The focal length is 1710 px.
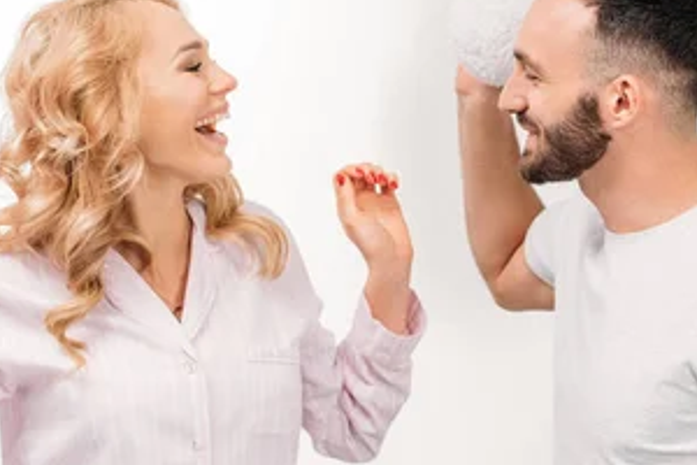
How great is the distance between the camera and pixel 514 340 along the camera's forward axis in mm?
3138

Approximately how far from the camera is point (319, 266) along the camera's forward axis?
333cm

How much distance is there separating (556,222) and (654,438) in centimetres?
42

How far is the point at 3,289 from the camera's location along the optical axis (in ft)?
5.95

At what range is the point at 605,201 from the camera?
1.84 meters

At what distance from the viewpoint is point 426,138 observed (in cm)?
317

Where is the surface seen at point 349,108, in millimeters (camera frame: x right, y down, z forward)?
(2, -235, 3242)

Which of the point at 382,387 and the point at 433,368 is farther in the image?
the point at 433,368

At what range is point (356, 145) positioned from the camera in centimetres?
325

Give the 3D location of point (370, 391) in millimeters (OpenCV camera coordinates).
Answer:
(25, 182, 1961)

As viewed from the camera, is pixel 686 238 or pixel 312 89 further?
pixel 312 89

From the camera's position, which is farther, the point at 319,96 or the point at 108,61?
the point at 319,96

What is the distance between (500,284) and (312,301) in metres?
0.30

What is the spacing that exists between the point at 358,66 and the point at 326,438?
52.2 inches

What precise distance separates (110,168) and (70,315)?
166 millimetres

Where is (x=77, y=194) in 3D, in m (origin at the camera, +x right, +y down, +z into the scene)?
(-0.29, -0.04, 1.85)

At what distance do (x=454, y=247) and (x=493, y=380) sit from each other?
0.26 metres

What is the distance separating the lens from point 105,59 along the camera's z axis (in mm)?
1852

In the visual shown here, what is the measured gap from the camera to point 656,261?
1.77 metres

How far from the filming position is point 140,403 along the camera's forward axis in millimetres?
1808

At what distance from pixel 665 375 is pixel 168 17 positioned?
0.68m
